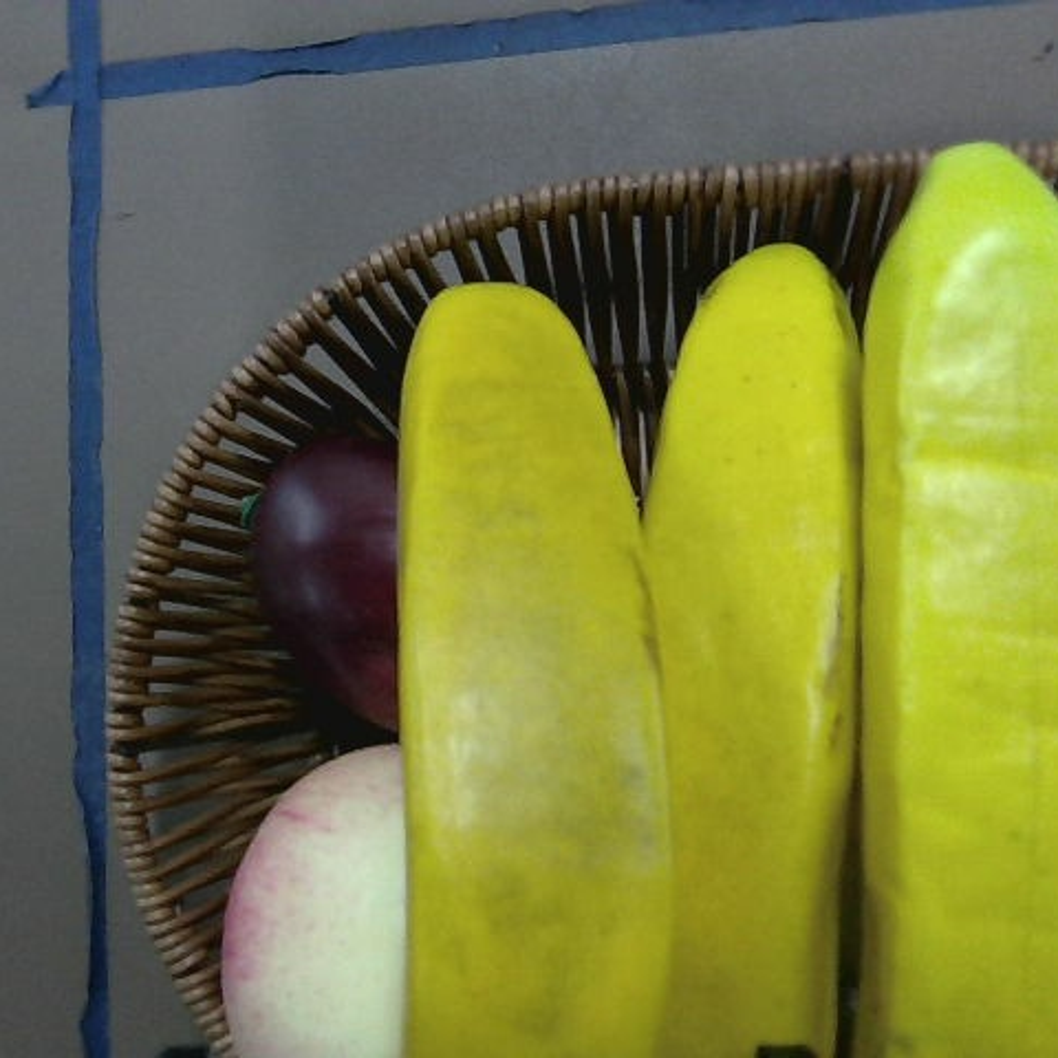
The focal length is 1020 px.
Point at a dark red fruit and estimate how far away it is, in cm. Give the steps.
Pixel: (327, 512)
Opposite edges: (323, 437), (325, 691)
Span in pixels = √((325 - 323)² + (691 - 437)²) = 254 px
Physical span ≈ 5.4 cm
Depth = focal length × physical span / span in pixels = 1020 × 5.4 / 254 = 21.7 cm
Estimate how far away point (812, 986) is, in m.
0.150
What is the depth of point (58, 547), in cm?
28.1
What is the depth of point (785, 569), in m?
0.163
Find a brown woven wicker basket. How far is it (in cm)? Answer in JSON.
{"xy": [214, 728], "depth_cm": 24.2}
